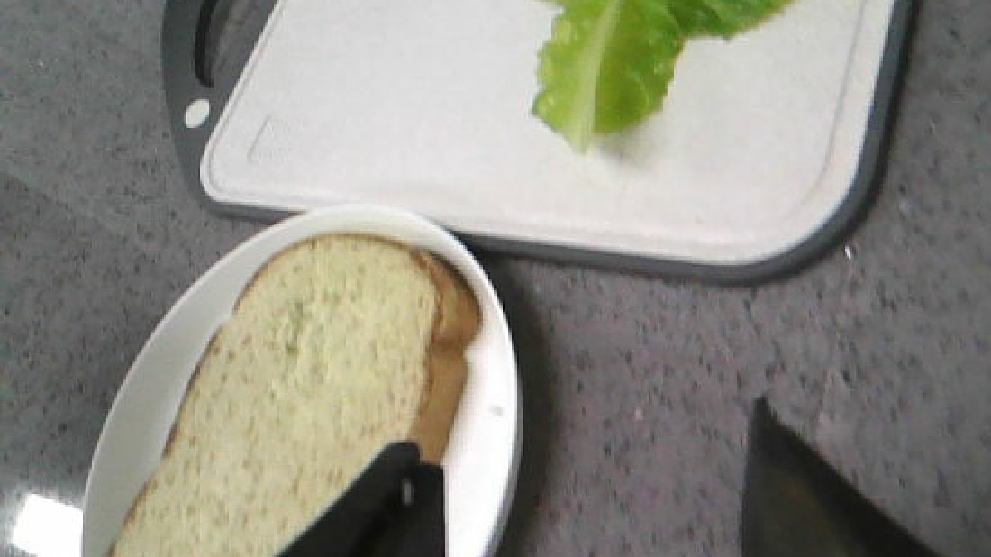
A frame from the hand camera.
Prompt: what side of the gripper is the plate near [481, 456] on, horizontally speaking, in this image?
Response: left

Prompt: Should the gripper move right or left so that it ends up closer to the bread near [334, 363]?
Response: left

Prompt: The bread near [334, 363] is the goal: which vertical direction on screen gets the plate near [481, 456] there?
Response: up

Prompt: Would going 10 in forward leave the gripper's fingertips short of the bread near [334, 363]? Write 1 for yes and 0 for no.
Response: 0

